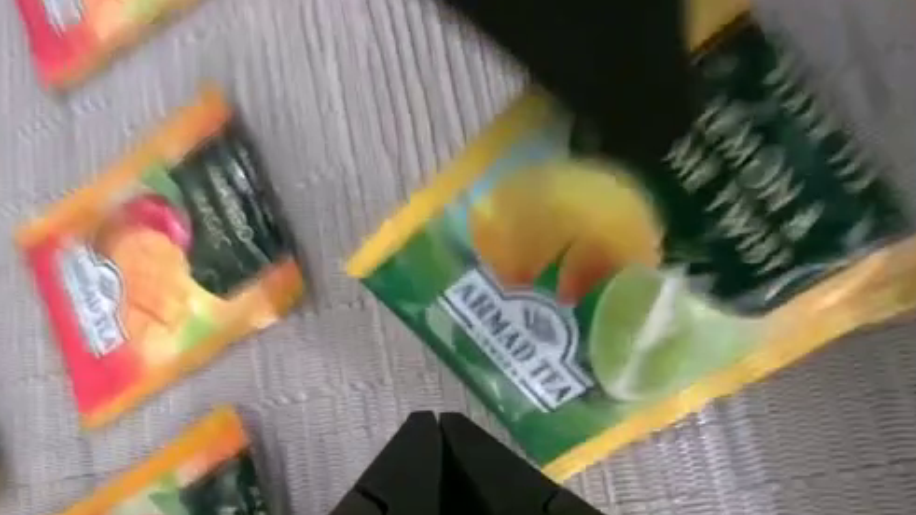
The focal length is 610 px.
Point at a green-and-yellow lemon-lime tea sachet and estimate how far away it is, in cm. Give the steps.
Pixel: (610, 284)
Opposite edges: (444, 359), (848, 135)
Apparent size = √((848 - 444)² + (359 - 135)²) = 462 px
Actual size ≈ 9.5 cm
Distance from the camera = focal length · actual size / apparent size = 610 · 9.5 / 462 = 12.5 cm
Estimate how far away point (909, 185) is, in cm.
11.8
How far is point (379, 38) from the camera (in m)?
0.158
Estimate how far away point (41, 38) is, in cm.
19.3
